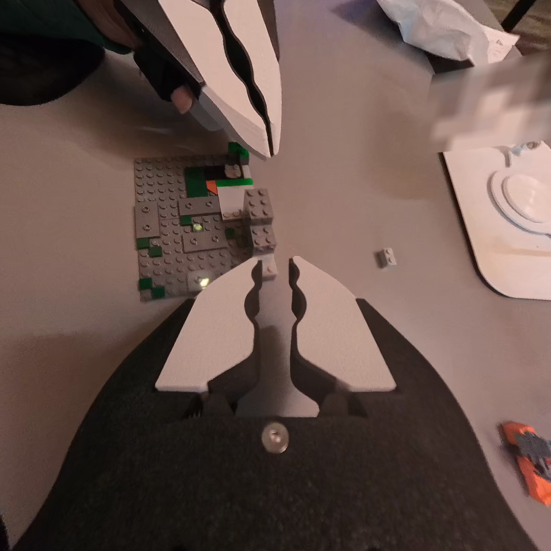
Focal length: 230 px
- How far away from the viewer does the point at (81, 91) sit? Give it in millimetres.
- approx. 218 mm
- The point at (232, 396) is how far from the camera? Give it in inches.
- approx. 2.8 in
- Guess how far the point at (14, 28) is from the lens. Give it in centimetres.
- approx. 19.1 cm
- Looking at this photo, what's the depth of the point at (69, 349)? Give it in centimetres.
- approx. 14.7 cm
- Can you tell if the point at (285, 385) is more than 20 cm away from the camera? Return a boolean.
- false
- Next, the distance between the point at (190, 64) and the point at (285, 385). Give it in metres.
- approx. 0.204 m
